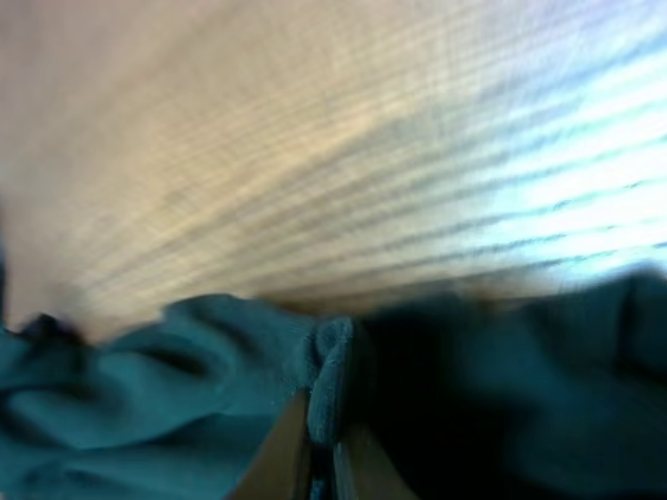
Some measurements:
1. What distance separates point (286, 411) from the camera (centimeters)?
8.0 centimeters
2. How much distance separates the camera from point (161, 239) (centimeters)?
29.5 centimeters
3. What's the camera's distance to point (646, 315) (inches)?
5.1 inches
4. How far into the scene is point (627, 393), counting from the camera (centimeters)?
13.2 centimeters
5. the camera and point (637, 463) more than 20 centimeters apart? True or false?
false
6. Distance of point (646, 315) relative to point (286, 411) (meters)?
0.110 meters
